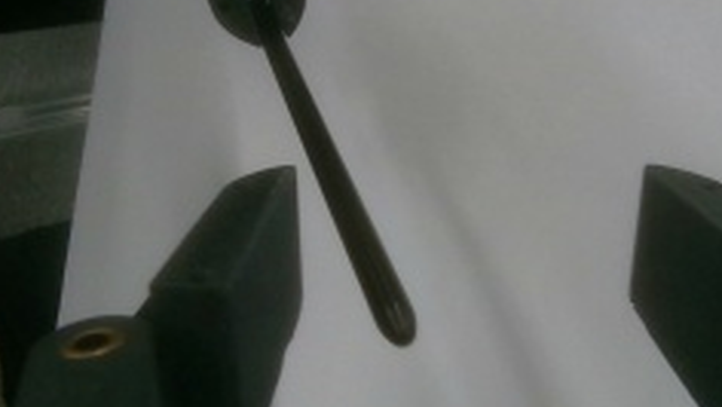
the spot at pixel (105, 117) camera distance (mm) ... 275
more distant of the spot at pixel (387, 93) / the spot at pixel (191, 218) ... spot at pixel (387, 93)
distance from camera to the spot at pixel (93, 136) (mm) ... 268
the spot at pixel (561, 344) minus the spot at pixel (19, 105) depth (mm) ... -1327
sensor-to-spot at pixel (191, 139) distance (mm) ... 260
